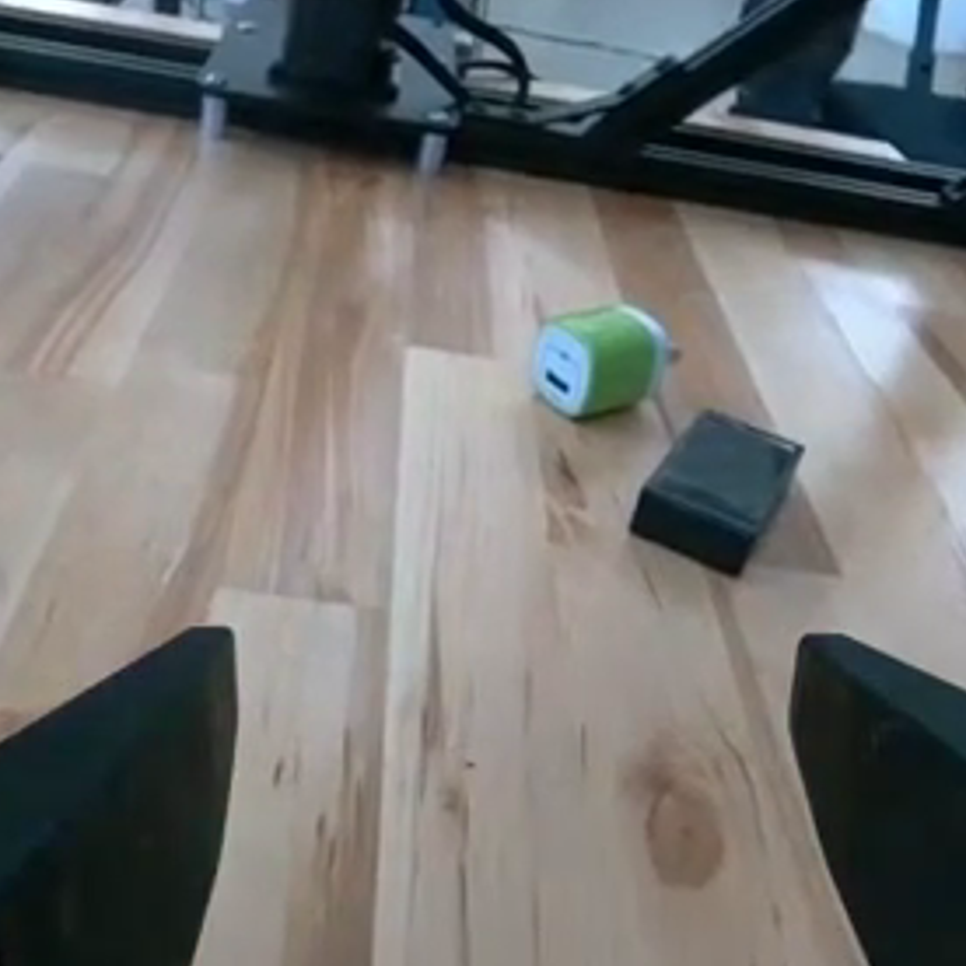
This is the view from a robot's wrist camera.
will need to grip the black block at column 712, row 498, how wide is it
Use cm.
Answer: 3.5cm.
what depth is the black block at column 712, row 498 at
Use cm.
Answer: 32.6cm.
